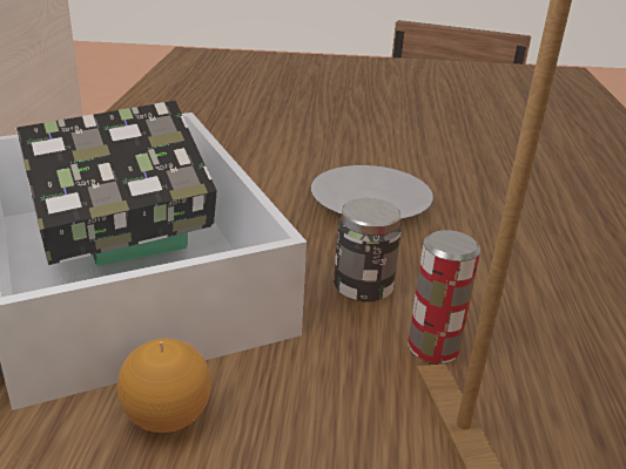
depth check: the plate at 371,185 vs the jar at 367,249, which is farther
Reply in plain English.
In this photo, of the plate at 371,185 and the jar at 367,249, the more distant one is the plate.

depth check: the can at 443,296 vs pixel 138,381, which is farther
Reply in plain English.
In this photo, of the can at 443,296 and pixel 138,381, the more distant one is the can at 443,296.

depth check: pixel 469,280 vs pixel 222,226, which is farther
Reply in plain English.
In this photo, of pixel 469,280 and pixel 222,226, the more distant one is pixel 222,226.

